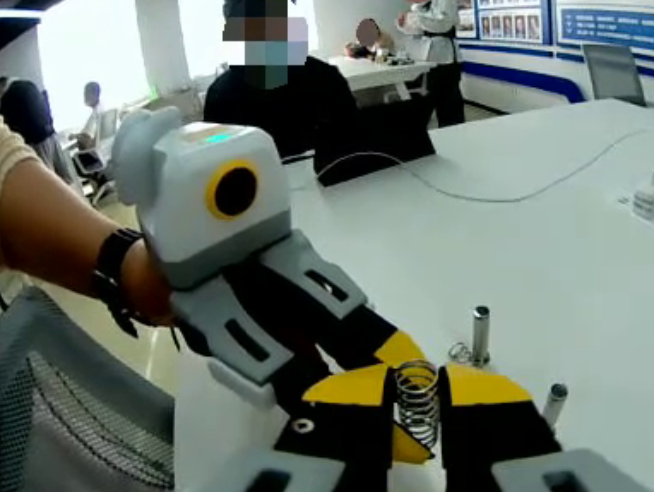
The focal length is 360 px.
Question: whats closer to the camera the surface at (151, 203) or the surface at (428, 235)
Answer: The surface at (151, 203)

Question: Tell me if the surface at (577, 434) is farther away than the surface at (422, 213).
Answer: Nope

Question: Which is more close to camera, the surface at (231, 407) or the surface at (509, 258)?
Answer: The surface at (231, 407)

Question: Camera-to-surface at (428, 54) range? Use inches.
Answer: 82.0 inches

Question: Could you tell me how far apart the surface at (509, 258) and the surface at (428, 54) really are? Use inches.
Answer: 86.7 inches

Question: If I drew a straight line from the surface at (231, 407) to the surface at (151, 203), how long would it be? Use inches.
Answer: 7.9 inches

Question: How far do you reckon the surface at (577, 434) is from the surface at (428, 235)? Use inches.
Answer: 11.6 inches

